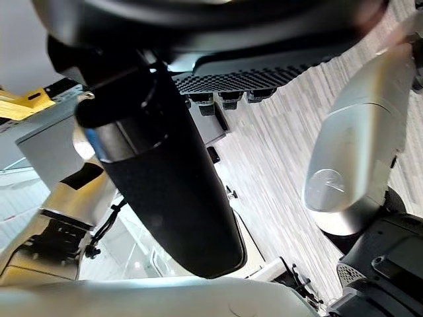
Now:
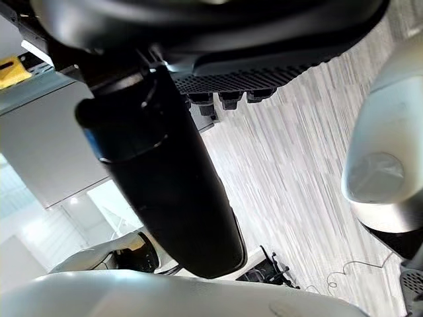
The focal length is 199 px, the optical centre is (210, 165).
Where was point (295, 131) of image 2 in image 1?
[302, 138]
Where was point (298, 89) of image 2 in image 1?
[300, 98]
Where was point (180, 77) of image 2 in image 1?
on the gripper
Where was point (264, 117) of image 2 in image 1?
[271, 125]
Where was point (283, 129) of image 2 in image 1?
[290, 137]
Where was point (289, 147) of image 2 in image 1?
[298, 154]
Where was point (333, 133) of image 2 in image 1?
hidden
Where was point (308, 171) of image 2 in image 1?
hidden
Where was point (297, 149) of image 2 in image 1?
[306, 156]
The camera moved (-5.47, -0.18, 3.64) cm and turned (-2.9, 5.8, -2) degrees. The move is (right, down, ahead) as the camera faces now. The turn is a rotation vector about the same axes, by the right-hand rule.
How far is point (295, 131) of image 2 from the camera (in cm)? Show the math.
Same point in image 1: (302, 138)
Lens distortion: small
Without the rotation = (302, 138) rotated by (2.9, -5.8, 2) degrees = (280, 132)
Parallax in x = 280 - 295 = -15 px
Pixels from centre = 280 - 210 = 70 px
Depth = (focal length × move right - pixels from centre × move ahead) / parallax = (199 × (-5.47) - 70 × 3.64) / (-15) = (-1088.53 - 254.8) / (-15) = -1343.33 / (-15) = 89.6 cm
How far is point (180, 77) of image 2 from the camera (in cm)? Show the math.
Same point in image 1: it moves with the camera, so can't triangulate
Depth ≈ 6.0 cm
